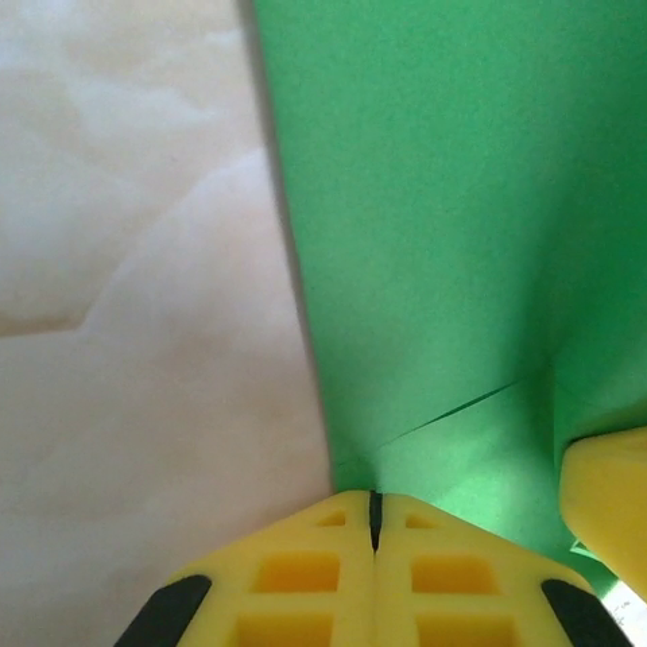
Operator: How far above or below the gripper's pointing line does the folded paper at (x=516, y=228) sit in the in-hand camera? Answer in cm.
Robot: 4.8 cm up
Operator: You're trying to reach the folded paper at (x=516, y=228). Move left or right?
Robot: Right
